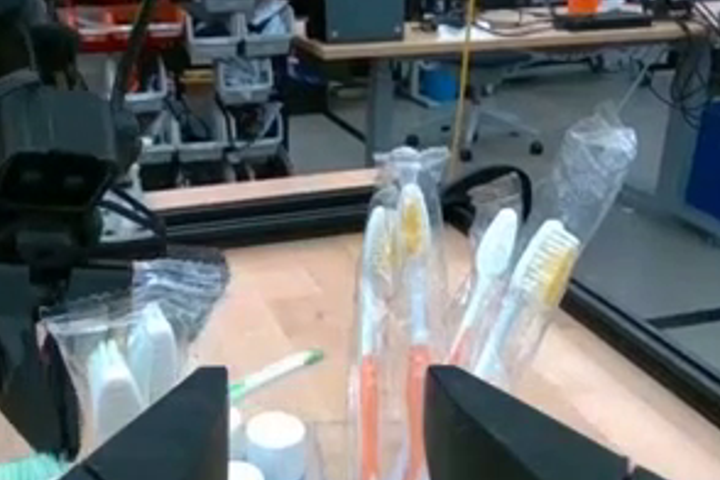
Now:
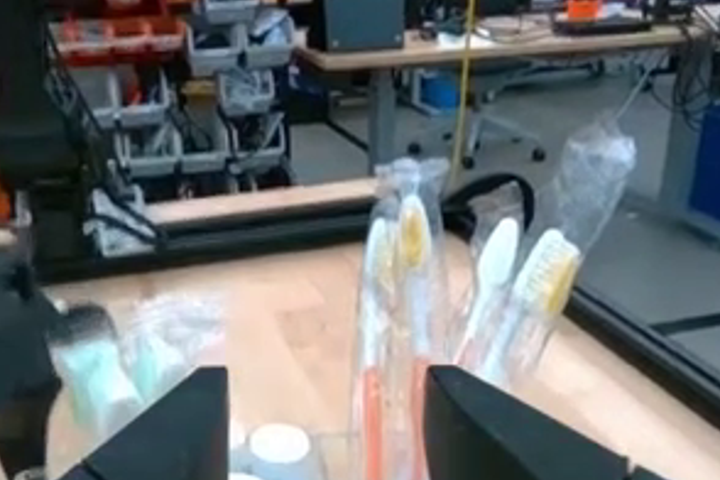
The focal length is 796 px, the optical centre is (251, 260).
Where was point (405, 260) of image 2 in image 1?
[403, 249]
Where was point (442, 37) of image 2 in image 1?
[442, 29]
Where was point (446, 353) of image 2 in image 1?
[444, 342]
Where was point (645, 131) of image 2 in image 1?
[643, 125]
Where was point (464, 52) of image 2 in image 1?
[463, 44]
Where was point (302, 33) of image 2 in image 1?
[301, 22]
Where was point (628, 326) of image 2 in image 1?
[625, 320]
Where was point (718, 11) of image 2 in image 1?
[719, 7]
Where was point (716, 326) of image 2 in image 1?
[711, 322]
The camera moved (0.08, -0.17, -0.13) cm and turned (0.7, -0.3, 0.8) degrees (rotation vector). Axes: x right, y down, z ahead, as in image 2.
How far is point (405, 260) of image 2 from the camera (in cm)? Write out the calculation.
Same point in image 1: (403, 249)
Lens distortion: small
With the camera's turn undone = (403, 249) rotated by (-0.7, 0.3, -0.8) degrees = (407, 257)
Parallax in y = 257 − 260 = -3 px, too small to triangulate
Depth ≈ 32.7 cm
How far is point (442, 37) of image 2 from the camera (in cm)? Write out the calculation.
Same point in image 1: (442, 29)
Lens distortion: small
With the camera's turn undone = (442, 29) rotated by (-0.7, 0.3, -0.8) degrees = (443, 37)
Parallax in x = 443 − 442 = 1 px, too small to triangulate
Depth ≈ 249.6 cm
